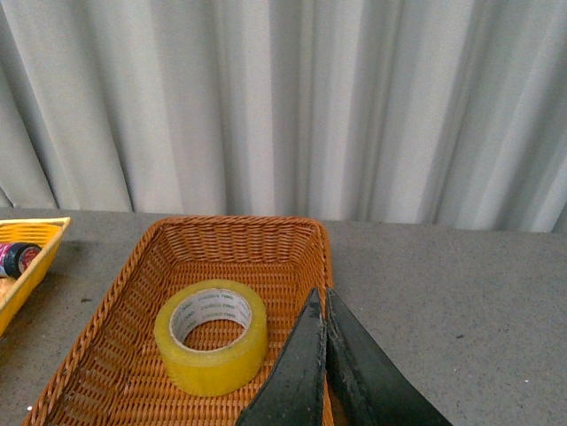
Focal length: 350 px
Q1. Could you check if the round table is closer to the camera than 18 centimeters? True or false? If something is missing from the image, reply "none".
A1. none

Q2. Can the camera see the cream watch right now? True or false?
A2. False

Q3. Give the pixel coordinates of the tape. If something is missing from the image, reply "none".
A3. 211,337

